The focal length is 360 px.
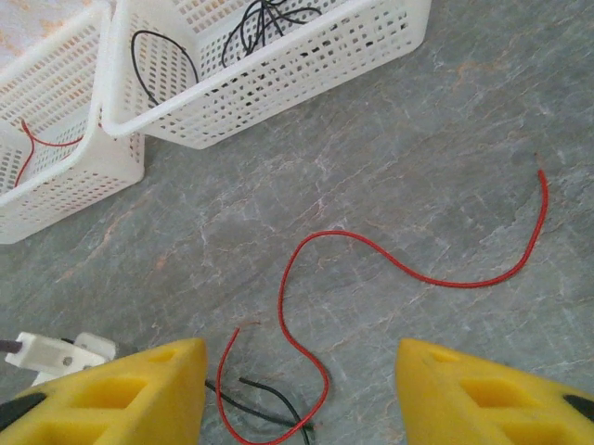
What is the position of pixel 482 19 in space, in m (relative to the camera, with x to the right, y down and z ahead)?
(0.167, -0.184, 0.331)

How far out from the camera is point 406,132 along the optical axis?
32.5 cm

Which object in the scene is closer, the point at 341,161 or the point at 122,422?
the point at 122,422

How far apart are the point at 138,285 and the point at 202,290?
0.309 feet

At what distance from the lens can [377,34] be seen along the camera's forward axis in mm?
303

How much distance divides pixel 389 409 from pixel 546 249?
15.5 centimetres

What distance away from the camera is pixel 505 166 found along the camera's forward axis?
27.7cm

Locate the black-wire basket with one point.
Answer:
(306, 65)

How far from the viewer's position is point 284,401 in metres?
0.285

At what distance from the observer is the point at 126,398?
72 mm

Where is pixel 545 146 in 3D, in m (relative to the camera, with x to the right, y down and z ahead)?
(0.183, -0.054, 0.269)

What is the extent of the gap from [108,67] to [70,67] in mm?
201

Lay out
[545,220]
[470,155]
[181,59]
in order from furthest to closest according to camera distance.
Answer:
[181,59]
[470,155]
[545,220]

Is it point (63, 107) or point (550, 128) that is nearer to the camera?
point (550, 128)

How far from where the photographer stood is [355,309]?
0.950ft

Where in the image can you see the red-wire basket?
[56, 177]

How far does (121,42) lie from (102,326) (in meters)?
0.325

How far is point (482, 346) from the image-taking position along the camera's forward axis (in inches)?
9.55

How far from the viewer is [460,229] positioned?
0.902 ft
